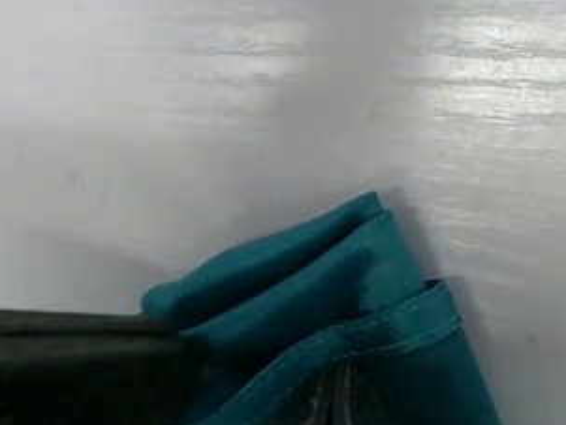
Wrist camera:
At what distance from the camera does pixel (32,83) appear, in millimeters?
183 mm
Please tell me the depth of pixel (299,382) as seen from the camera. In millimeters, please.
139 mm
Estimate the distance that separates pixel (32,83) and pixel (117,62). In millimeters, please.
26 mm
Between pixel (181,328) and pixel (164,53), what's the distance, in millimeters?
58 mm
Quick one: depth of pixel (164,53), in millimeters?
164 mm
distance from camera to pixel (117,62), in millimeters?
170 mm
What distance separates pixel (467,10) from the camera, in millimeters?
131 mm
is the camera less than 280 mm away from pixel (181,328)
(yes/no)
yes
